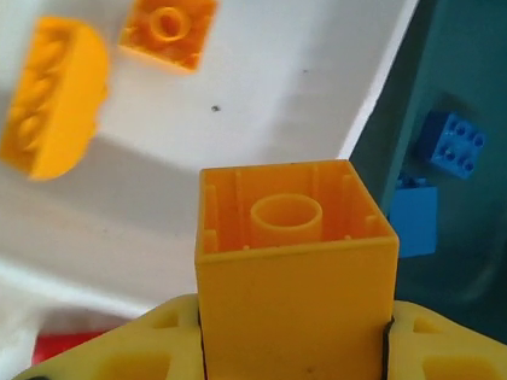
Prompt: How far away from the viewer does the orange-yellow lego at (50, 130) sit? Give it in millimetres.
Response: 181

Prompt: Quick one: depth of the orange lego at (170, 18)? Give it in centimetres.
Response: 19.1

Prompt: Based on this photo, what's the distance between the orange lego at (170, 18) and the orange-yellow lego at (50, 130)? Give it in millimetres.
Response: 64

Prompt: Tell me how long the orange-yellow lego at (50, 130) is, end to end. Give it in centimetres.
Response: 6.2

